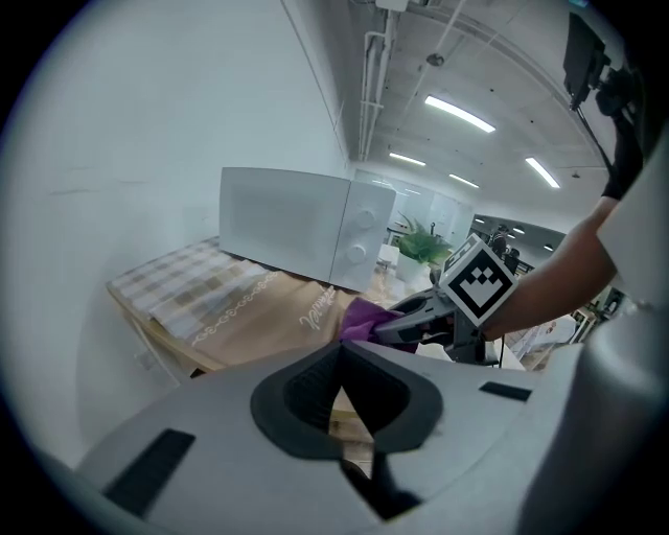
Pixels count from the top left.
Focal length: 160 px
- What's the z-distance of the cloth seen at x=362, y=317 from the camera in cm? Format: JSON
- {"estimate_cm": 23.9}
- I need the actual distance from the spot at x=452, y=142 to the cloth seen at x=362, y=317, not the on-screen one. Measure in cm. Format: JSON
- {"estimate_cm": 569.2}
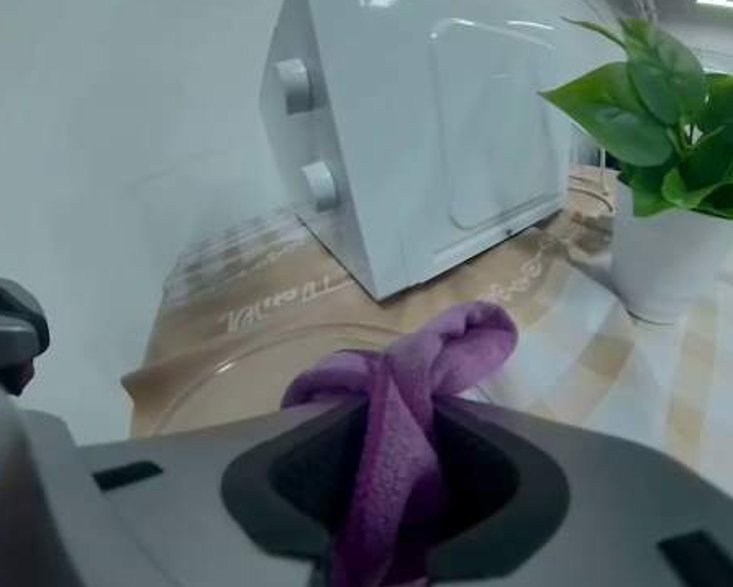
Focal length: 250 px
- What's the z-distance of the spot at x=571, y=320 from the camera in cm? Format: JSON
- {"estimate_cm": 14.4}
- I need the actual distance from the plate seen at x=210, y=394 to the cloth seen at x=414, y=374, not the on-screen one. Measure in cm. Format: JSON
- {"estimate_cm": 17.3}
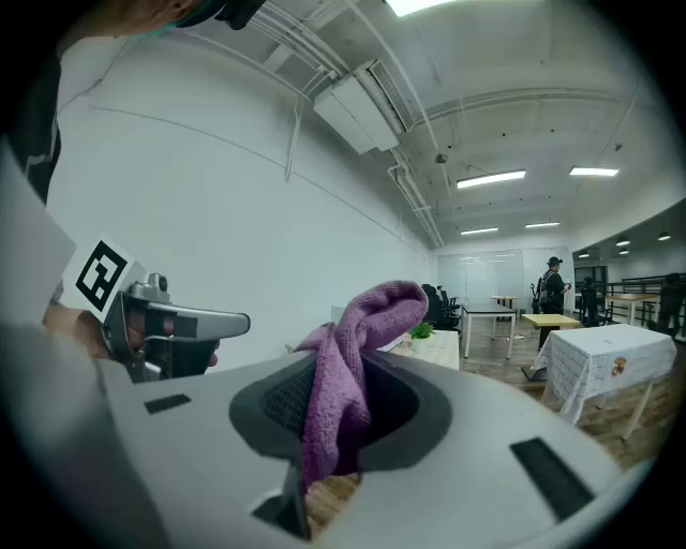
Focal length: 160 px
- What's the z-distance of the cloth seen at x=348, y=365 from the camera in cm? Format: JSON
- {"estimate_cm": 8.2}
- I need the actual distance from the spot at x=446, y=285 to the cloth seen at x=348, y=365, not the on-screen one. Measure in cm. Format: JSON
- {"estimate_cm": 648.1}
